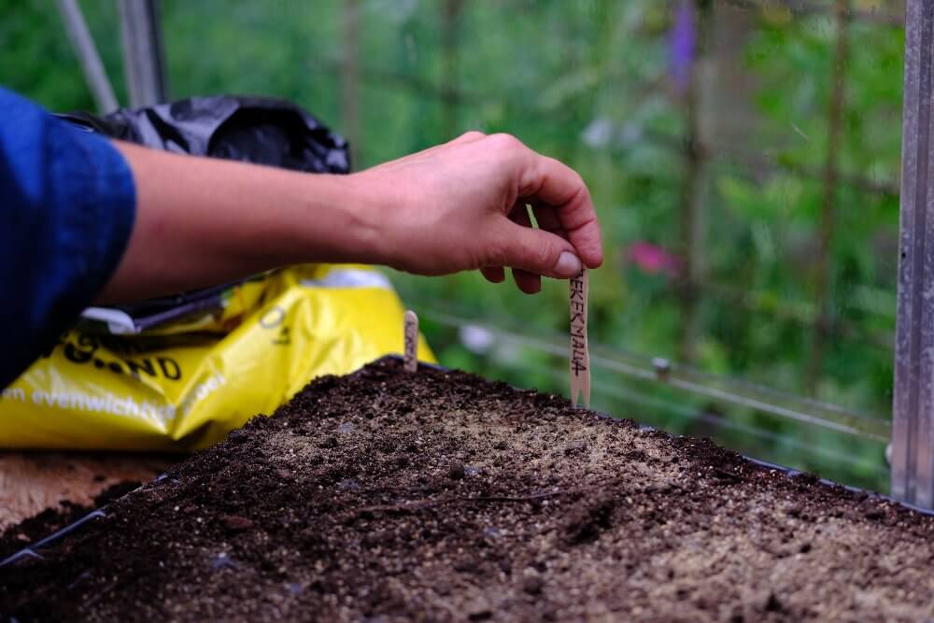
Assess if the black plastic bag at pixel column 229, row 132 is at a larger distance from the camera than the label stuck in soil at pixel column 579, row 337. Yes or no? yes
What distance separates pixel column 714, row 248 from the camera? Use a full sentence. The depth of pixel column 714, row 248 is 138 centimeters.
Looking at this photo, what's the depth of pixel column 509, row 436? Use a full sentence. Pixel column 509, row 436 has a depth from the camera of 90 centimeters.
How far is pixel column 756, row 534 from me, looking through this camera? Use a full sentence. Pixel column 756, row 534 is at a depth of 79 centimeters.
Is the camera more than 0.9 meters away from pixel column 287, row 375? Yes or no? yes
